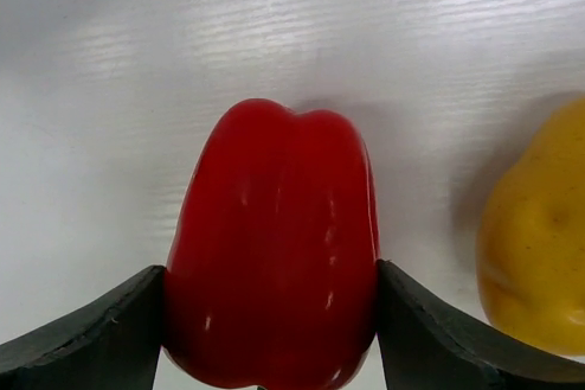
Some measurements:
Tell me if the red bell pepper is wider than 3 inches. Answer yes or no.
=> no
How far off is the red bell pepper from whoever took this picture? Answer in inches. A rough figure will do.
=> About 5 inches from the camera.
